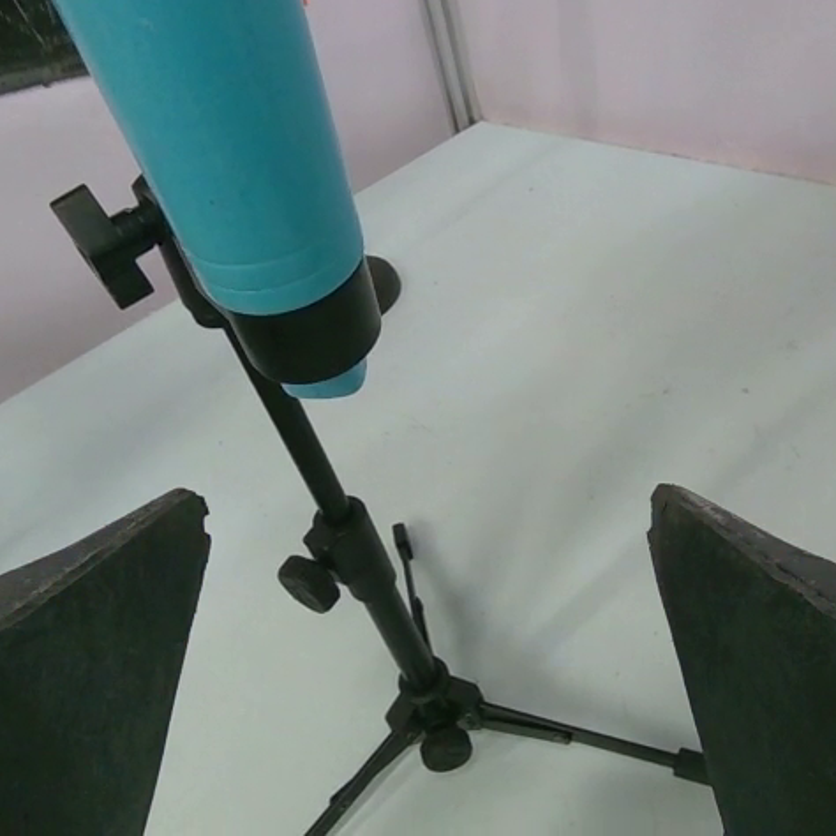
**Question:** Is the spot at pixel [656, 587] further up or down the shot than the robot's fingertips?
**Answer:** Down

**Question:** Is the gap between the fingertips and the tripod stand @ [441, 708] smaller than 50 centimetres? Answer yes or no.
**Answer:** Yes

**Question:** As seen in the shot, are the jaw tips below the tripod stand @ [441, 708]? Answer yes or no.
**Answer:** No

